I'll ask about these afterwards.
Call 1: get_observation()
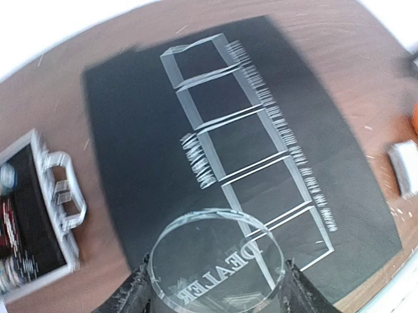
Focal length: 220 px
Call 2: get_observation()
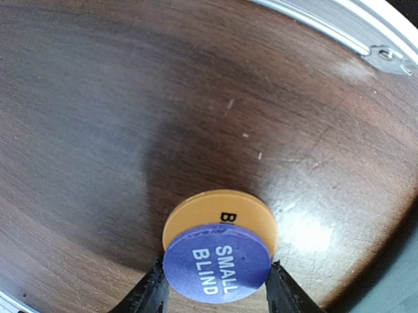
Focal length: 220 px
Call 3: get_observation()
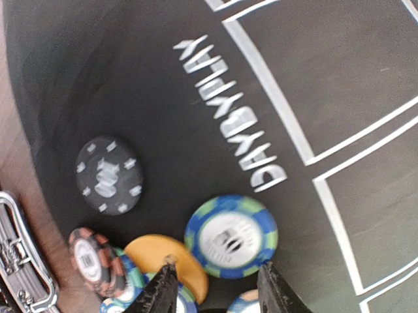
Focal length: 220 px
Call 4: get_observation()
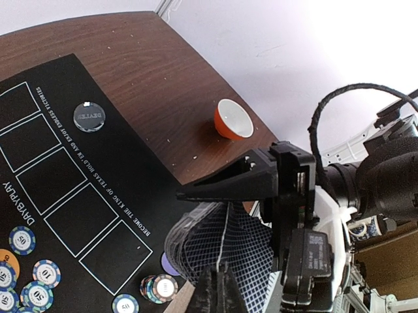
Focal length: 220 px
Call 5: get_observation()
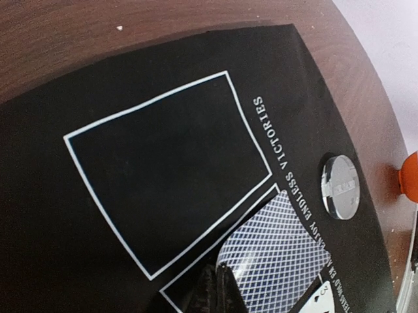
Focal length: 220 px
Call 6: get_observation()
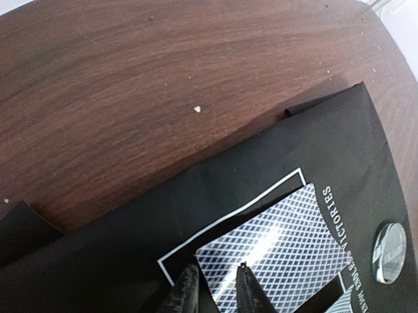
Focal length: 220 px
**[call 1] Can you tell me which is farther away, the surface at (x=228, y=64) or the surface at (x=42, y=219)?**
surface at (x=228, y=64)

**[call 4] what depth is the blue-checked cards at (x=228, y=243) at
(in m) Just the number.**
0.140

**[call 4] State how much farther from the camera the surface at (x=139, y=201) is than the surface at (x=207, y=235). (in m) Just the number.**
0.214

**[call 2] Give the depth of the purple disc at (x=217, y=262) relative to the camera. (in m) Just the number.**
0.080

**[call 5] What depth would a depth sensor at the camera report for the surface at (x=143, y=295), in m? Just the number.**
0.081

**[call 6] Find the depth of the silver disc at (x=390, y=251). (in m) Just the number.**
0.149

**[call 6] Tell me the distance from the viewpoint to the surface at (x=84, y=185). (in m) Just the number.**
0.088

